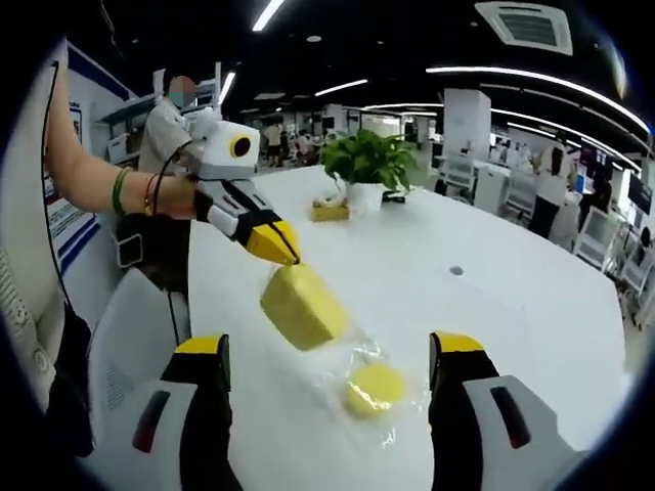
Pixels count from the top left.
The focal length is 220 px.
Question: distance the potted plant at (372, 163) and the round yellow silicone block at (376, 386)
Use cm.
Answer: Approximately 65.4 cm

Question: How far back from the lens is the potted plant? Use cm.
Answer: Approximately 69.2 cm

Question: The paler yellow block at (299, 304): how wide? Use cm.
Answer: Approximately 8.4 cm

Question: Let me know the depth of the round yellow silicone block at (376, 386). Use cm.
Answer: Approximately 22.7 cm

